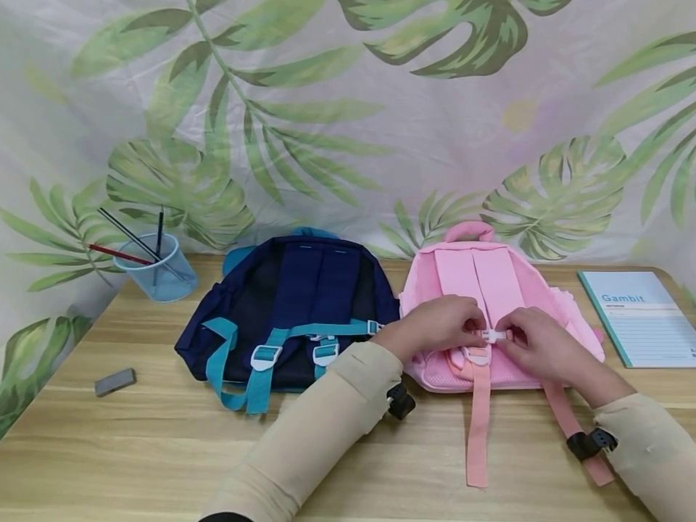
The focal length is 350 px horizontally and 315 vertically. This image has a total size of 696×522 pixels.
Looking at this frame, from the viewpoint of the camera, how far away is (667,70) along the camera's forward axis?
0.39 metres

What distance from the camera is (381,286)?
23.03 inches

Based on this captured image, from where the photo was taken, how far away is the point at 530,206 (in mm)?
588

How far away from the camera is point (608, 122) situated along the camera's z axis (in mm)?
456

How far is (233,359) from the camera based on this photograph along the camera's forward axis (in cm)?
50.6

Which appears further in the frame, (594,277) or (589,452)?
(594,277)

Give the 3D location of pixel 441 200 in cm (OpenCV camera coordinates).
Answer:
(16.6, -11.9, 60.7)

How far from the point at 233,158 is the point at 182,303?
30.0 cm

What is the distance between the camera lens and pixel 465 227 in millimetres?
635

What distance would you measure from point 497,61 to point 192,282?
61.4cm

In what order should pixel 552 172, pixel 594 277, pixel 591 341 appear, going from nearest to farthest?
pixel 591 341 < pixel 552 172 < pixel 594 277

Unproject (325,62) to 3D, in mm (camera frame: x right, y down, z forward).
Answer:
(-26, -275, 447)

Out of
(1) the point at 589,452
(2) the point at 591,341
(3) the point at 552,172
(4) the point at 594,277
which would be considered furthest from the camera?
(4) the point at 594,277

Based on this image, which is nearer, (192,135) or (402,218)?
(192,135)

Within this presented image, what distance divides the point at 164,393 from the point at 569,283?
0.68m

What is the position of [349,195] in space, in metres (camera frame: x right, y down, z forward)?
(0.004, -0.127, 0.621)

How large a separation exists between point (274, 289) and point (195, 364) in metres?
0.16

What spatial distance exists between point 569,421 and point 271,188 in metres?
0.57

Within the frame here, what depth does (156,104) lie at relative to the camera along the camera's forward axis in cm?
46.4

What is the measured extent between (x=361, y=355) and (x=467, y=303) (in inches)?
6.81

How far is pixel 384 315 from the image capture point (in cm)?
53.1

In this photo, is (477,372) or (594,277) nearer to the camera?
(477,372)

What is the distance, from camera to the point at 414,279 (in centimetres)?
57.5
